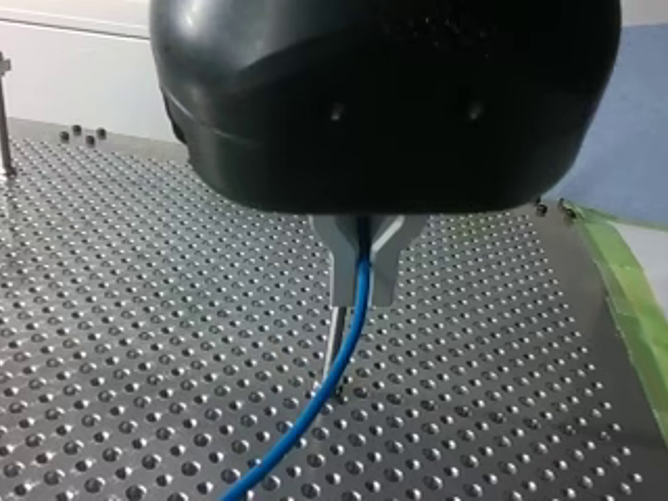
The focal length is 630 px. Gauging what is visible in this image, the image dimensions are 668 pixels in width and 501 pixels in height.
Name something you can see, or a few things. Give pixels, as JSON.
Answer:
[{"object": "blue cable", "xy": [362, 274]}]

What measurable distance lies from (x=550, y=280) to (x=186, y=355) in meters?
0.32

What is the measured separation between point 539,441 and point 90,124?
1094 mm

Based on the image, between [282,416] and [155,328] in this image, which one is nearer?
[282,416]

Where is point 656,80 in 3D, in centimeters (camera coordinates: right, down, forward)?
(48.7, -25.7, 98.9)

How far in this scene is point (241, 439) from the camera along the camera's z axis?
0.33 metres

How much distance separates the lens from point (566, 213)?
2.259 feet

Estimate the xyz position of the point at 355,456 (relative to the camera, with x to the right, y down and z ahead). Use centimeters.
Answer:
(1.1, 10.8, 33.0)

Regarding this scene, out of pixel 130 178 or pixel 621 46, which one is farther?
pixel 621 46

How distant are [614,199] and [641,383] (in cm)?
50.1

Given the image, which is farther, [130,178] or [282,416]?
[130,178]

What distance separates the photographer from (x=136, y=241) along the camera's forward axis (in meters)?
0.51

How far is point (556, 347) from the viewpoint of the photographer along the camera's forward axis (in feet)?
1.47

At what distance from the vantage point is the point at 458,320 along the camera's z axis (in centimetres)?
46.5

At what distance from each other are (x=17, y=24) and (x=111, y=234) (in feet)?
2.74

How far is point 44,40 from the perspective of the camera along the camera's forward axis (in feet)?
3.78

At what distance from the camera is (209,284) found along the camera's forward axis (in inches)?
18.27

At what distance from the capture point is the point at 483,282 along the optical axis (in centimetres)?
52.7
